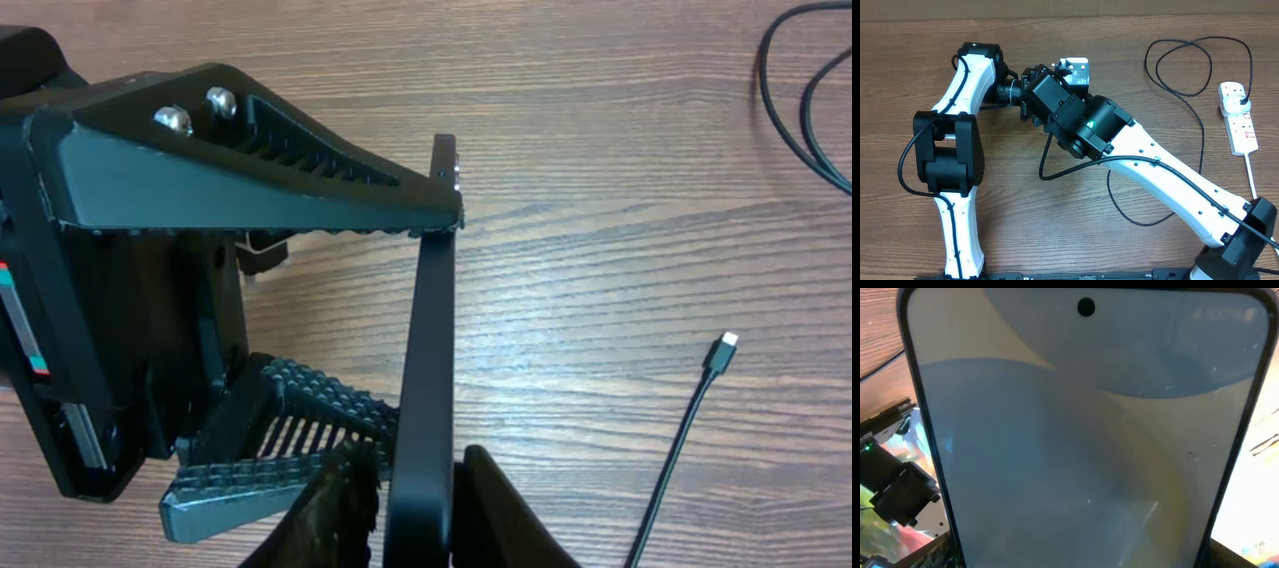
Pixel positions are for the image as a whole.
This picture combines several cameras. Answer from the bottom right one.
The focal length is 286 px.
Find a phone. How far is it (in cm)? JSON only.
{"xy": [1084, 446], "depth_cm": 7.2}
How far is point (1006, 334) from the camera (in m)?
0.06
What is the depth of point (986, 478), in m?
0.08
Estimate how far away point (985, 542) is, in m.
0.09
